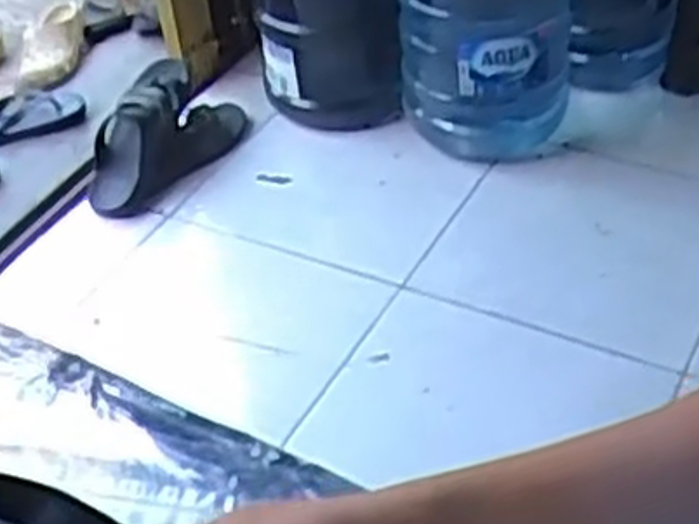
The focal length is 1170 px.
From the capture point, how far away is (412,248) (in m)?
1.69

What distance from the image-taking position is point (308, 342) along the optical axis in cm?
158.3

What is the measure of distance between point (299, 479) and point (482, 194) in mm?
1171

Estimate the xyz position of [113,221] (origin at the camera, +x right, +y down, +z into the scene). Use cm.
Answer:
(-36.3, -6.3, 181.5)

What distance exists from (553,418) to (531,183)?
43.7 cm

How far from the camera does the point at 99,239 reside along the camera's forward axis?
179.1 centimetres

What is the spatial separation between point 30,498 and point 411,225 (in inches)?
53.14

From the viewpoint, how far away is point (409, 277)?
165.1 centimetres

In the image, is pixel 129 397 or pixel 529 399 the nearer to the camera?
pixel 129 397

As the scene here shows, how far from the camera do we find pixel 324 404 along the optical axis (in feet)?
4.83

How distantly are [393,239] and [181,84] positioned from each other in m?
0.49

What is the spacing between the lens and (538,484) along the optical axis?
409 mm

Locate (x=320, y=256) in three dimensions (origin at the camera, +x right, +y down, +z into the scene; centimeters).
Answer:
(-4.1, -0.8, 168.7)

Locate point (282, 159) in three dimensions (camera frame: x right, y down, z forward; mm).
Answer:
(-108, -167, 1888)

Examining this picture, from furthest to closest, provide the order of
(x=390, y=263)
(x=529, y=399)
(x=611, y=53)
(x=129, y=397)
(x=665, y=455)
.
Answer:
1. (x=611, y=53)
2. (x=390, y=263)
3. (x=529, y=399)
4. (x=129, y=397)
5. (x=665, y=455)

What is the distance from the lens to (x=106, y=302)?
164.9 cm

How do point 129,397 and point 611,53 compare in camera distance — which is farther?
point 611,53

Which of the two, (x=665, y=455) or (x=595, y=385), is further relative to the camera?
(x=595, y=385)

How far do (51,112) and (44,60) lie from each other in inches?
7.81

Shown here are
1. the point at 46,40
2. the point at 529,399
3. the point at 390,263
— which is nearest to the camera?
the point at 529,399

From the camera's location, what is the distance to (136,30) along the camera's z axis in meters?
2.21

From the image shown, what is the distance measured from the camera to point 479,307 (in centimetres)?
157.8

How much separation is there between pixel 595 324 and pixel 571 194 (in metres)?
0.29
